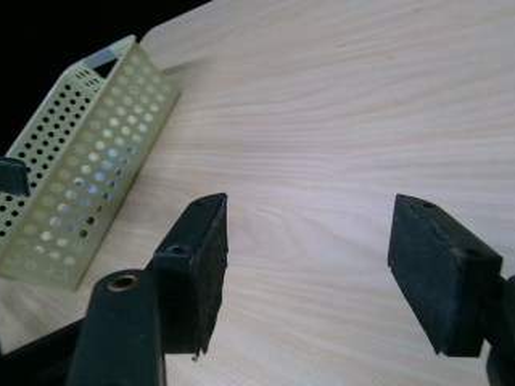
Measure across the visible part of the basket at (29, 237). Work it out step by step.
Actual size ≈ 26.5 cm
Edge pixels: (2, 277), (147, 60)
Apparent size = √((147 - 2)² + (277 - 60)²) = 261 px
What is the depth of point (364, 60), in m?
0.28
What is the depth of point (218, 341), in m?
0.23
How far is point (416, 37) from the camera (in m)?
0.26
